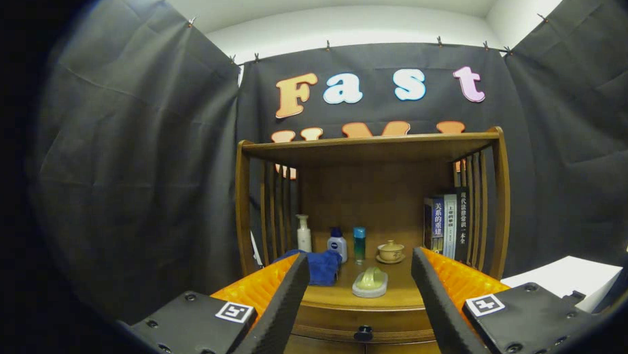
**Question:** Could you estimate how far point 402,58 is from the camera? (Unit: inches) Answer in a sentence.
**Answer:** The estimated depth of point 402,58 from the camera is 46.5 inches.

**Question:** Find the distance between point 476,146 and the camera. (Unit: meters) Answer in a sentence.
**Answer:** Looking through the camera, point 476,146 is about 0.409 meters away.

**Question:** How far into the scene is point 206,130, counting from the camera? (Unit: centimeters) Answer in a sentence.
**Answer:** Point 206,130 sits 123.6 centimeters from the camera.

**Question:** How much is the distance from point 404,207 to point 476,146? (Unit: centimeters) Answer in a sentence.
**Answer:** The real-world distance between point 404,207 and point 476,146 is approximately 37.7 centimeters.

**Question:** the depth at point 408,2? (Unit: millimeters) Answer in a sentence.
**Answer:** The z-distance from the camera to point 408,2 is 1579 millimeters.

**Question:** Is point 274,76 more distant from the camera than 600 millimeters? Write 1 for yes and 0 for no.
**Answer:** 1

